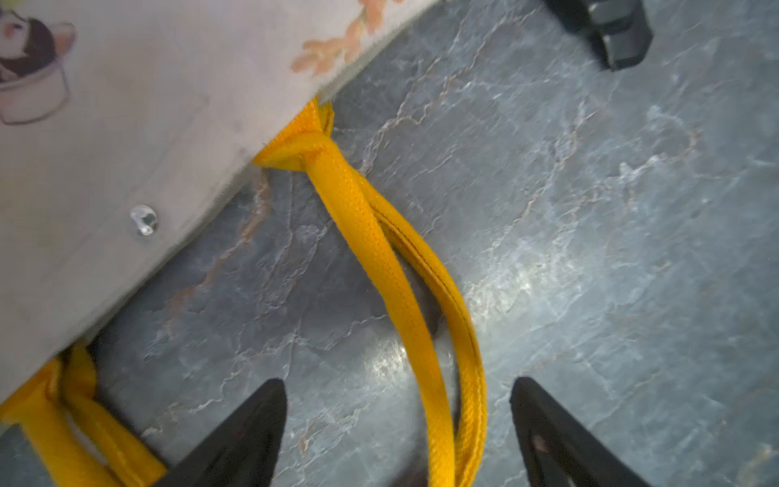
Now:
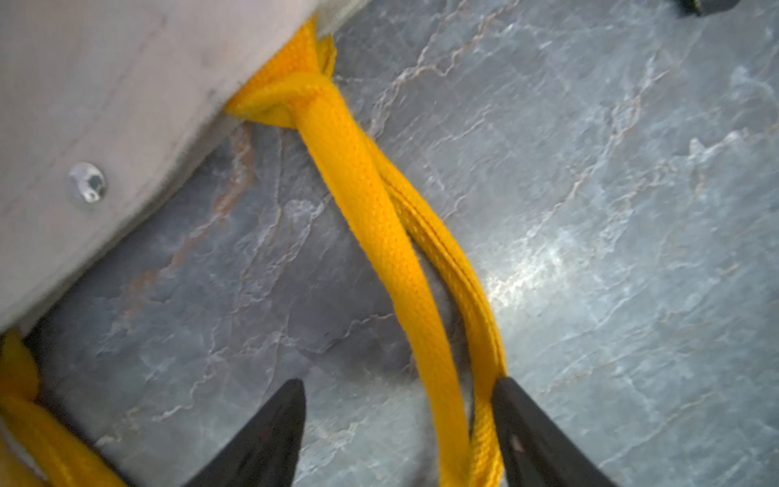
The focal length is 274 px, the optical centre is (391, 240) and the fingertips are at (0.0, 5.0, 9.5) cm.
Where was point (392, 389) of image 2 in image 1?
[388, 379]
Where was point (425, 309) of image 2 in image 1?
[409, 306]
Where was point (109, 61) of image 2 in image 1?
[162, 127]
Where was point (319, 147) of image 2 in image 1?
[324, 187]
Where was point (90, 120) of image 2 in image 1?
[148, 173]
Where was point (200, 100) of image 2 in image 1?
[233, 156]
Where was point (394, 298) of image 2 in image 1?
[385, 300]
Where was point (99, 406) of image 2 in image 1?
[145, 402]
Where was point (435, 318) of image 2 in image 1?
[417, 314]
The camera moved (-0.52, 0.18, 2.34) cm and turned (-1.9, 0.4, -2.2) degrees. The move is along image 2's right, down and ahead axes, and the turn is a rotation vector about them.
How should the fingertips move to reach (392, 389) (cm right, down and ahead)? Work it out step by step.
In image 1: (388, 379)
Lens distortion: small, but non-square pixels can throw off triangulation
Depth by eye ~ 11.1 cm
Right of the camera ~ 0.0 cm
Down from the camera ~ 5.7 cm
From the fingertips = (right, down, depth) - fingertips = (0.0, 5.7, 11.1) - (0.0, 5.0, 9.5) = (0.0, 0.7, 1.6) cm
Is that point where the fingertips would close? maybe
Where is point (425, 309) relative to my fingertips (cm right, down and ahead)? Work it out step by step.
In image 1: (409, 306)
Lens distortion: small
With the camera's turn undone = (409, 306) rotated by (1.9, -0.4, 2.2) degrees = (405, 297)
Shift in x = 405 - 425 = -20 px
Pixels from centre = 405 - 391 = 14 px
Depth = (focal length * move right - pixels from centre * move ahead) / shift = (274 * (-0.52) - 14 * 2.34) / (-20) = (-142.48 - 32.76) / (-20) = -175.24 / (-20) = 8.8 cm
Right of the camera = (x - centre x) * depth / focal length = (425 - 391) * 8.8 / 274 = 1.1 cm
Down from the camera = (y - centre y) * depth / focal length = (309 - 240) * 8.8 / 274 = 2.2 cm
From the fingertips = (right, down, depth) - fingertips = (1.1, 2.2, 8.8) - (0.0, 5.0, 9.5) = (1.1, -2.8, -0.7) cm
Is that point where the fingertips would close? no
